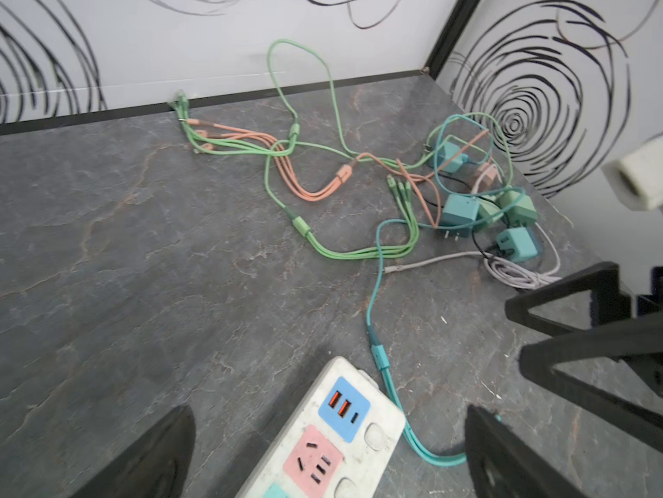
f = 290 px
Input: Suppose a haze effect is added that grows stronger toward the bottom of the picture; which of the teal plug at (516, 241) or the power strip looks hazier?
Output: the power strip
Input: A crop window starts centred on the image; to move it farther from the teal plug, should it slide left or right?
Output: left
Input: If I poke the teal plug on its right side, will it slide toward the centre of the photo?
Output: yes
Input: Dragging both straight at the camera, does the teal plug reach it after the power strip?
Output: yes
